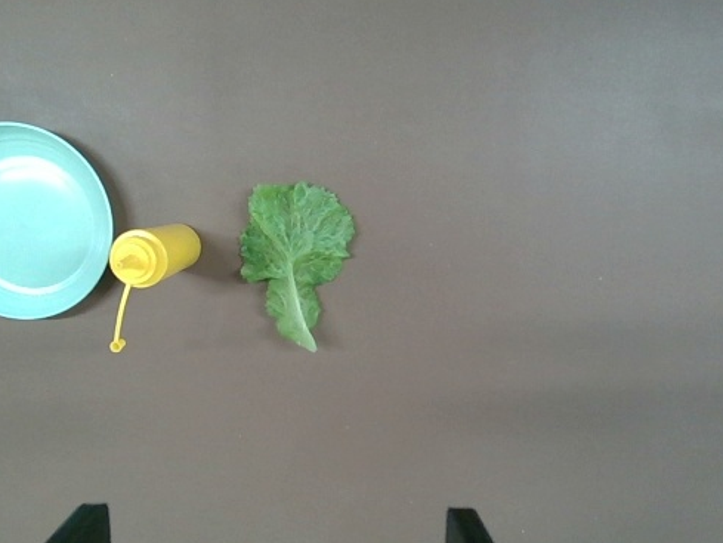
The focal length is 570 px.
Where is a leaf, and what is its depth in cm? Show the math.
Location: (296, 237)
Opposite edges: (268, 313), (314, 186)
Size in pixels = √((314 − 268)² + (313 − 186)²) = 135 px
Actual size ≈ 13.8 cm
Distance = focal length × actual size ÷ size in pixels = 570 × 13.8 ÷ 135 = 58.3 cm
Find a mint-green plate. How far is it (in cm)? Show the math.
Location: (17, 228)
Opposite edges: (15, 123), (15, 317)
Size in pixels = 317 − 123 = 194 px
Actual size ≈ 19.7 cm
Distance = focal length × actual size ÷ size in pixels = 570 × 19.7 ÷ 194 = 57.9 cm
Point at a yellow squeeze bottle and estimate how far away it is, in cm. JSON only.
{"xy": [148, 255], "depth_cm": 45.5}
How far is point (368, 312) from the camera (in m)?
0.616
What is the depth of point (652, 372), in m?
0.623
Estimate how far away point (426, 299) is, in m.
0.612
